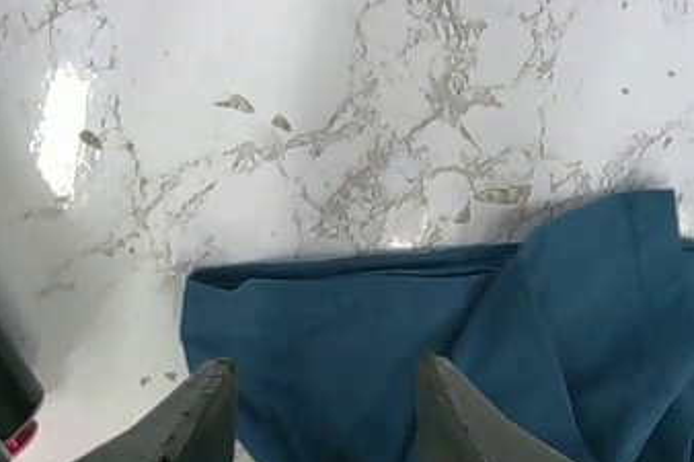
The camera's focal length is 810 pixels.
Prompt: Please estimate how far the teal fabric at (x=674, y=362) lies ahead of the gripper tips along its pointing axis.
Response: about 134 millimeters

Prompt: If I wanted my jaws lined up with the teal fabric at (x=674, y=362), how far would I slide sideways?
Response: 167 millimeters to the right

